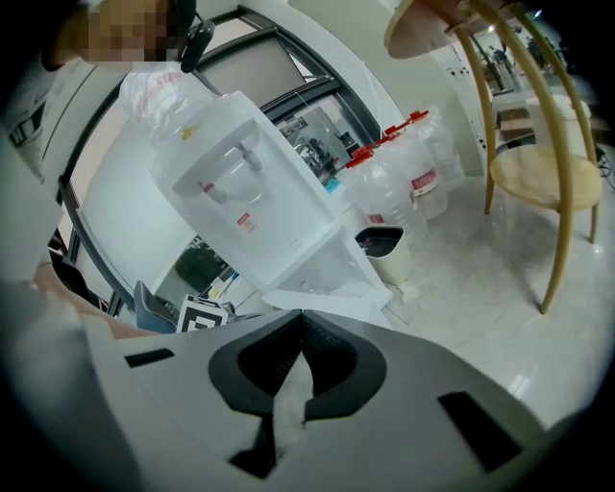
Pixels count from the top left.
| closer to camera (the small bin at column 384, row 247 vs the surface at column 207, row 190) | the surface at column 207, row 190 |
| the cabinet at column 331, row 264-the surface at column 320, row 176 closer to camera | the cabinet at column 331, row 264 |
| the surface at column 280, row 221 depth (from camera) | 35.5 cm |
